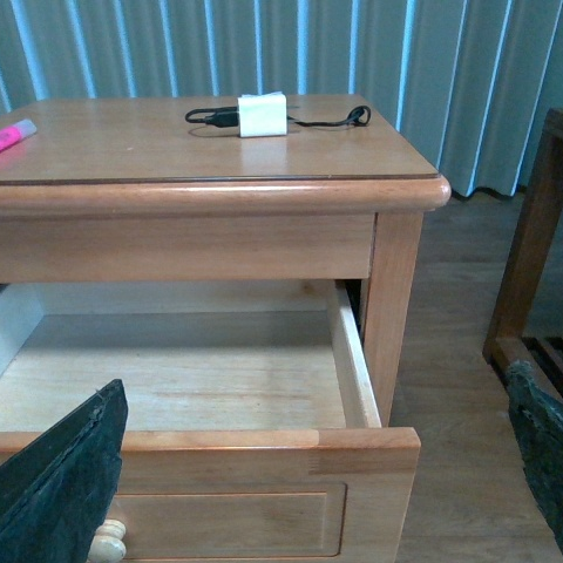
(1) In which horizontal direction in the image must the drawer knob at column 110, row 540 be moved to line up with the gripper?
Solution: right
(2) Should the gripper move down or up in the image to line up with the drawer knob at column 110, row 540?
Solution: down
